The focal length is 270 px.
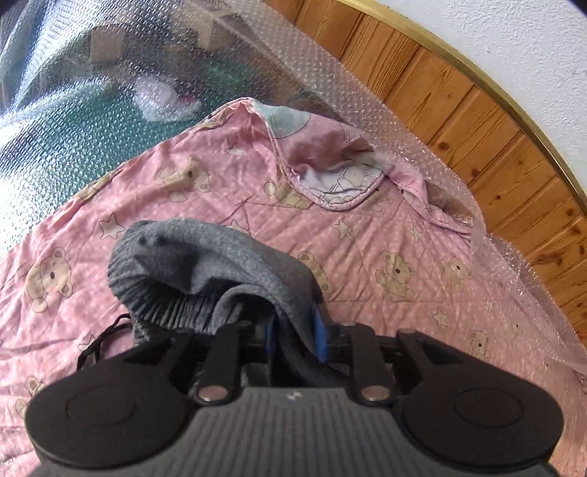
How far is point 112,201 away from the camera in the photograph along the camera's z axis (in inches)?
9.57

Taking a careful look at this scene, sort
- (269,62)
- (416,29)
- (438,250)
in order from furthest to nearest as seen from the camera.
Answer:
(438,250) → (269,62) → (416,29)

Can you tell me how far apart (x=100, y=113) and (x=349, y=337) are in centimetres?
43.8

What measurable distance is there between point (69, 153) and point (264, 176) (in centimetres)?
28.1

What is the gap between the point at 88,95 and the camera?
28.3cm

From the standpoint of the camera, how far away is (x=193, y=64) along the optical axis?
34.2cm

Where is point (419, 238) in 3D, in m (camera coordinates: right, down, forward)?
(0.181, -0.016, 0.369)

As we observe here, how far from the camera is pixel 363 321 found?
0.279 metres

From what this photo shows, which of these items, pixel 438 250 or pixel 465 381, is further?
pixel 438 250

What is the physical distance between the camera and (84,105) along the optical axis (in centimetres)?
28.0

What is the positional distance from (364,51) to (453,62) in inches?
5.06

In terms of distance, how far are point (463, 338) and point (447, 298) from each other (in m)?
0.063

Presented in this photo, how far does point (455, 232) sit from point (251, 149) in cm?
34.8

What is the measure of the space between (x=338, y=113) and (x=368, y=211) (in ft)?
0.448

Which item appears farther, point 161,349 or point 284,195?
point 284,195

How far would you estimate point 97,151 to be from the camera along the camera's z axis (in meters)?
0.277

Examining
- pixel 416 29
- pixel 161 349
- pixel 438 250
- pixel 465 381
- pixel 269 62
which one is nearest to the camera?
pixel 465 381

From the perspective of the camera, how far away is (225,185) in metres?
0.311

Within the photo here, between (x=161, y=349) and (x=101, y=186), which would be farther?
(x=101, y=186)

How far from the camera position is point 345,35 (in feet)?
0.986

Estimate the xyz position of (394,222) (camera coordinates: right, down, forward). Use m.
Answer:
(0.140, -0.038, 0.367)

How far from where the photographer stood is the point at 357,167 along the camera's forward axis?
0.381 m

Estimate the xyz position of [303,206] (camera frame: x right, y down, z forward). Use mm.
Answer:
(11, -52, 329)
